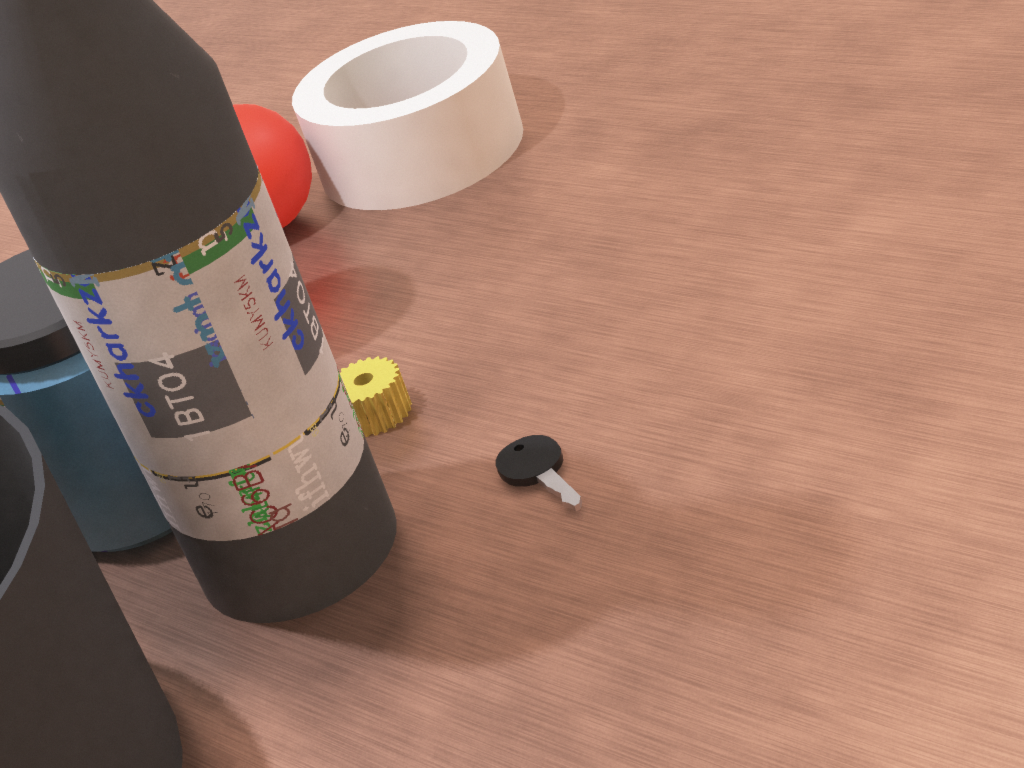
Say whether the gear at (377, 394) is located less than 16in from the camera that shot this. (yes/no)
=> No
9.8in: is the spot at (714, 618) farther than that from the camera? (yes/no)
=> Yes
What's the distance to the spot at (179, 319) from the camera position? Measure in inches. Reply in plain English.
=> About 19.3in.
The key at (536, 467) to the spot at (232, 263), how far? Measure in inches. Reply in plain English.
=> About 6.0in, straight-line.
Check whether the spot at (15, 278) lies at a greater depth than the spot at (243, 235). (yes/no)
=> Yes
depth from camera for the key at (536, 467)
Measure in inches. Reply in plain English.
=> Estimated at 23.2in.
